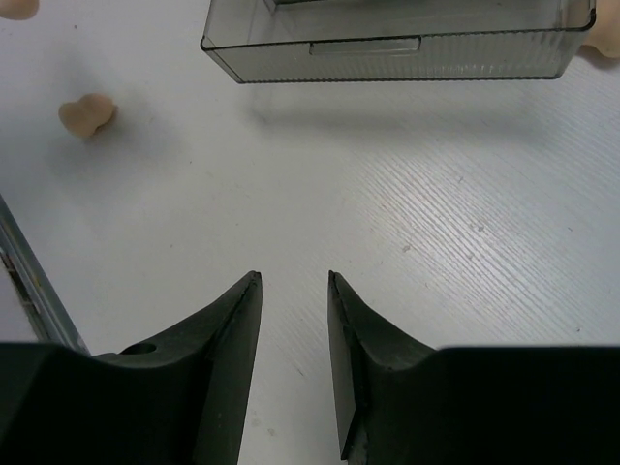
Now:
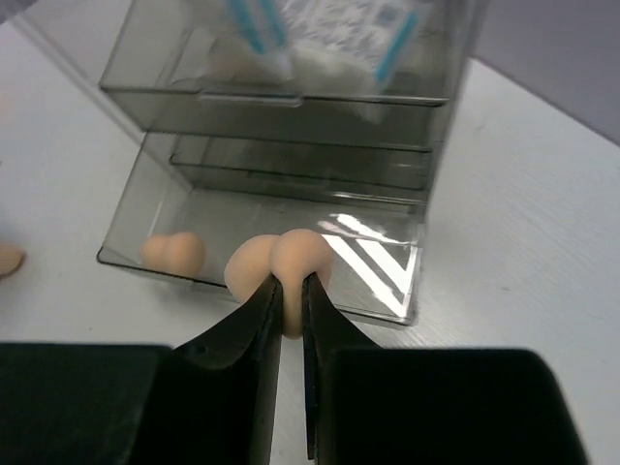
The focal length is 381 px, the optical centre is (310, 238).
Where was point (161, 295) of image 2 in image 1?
[258, 120]
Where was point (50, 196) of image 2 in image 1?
[130, 47]
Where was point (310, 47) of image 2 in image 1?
out of view
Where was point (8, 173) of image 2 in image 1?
[85, 35]
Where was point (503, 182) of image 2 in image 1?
out of view
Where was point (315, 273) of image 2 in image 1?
moved
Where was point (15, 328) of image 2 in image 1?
[120, 173]
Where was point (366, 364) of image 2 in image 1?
on the gripper
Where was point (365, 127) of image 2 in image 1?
out of view
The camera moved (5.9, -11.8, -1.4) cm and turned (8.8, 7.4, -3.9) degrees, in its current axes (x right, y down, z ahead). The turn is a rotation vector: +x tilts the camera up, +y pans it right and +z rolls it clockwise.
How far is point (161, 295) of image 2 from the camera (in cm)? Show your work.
Same point in image 1: (258, 120)
Lens distortion: small
Corrected for the turn = (258, 120) rotated by (-8.8, -7.4, 3.9) degrees = (216, 175)
Shift in y = 175 − 295 = -120 px
Pixels from centre = 175 − 238 = -63 px
Depth = (focal length × move down − pixels from centre × move ahead) ÷ shift = (381 × (-11.8) − (-63) × (-1.4)) ÷ (-120) = (-4495.8 − 88.2) ÷ (-120) = -4584 ÷ (-120) = 38.2 cm
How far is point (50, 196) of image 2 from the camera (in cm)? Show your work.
Same point in image 1: (130, 47)
Lens distortion: small
Corrected for the turn = (130, 47) rotated by (-8.8, -7.4, 3.9) degrees = (92, 92)
Shift in y = 92 − 196 = -104 px
Pixels from centre = 92 − 238 = -146 px
Depth = (focal length × move down − pixels from centre × move ahead) ÷ shift = (381 × (-11.8) − (-146) × (-1.4)) ÷ (-104) = (-4495.8 − 204.4) ÷ (-104) = -4700.2 ÷ (-104) = 45.2 cm
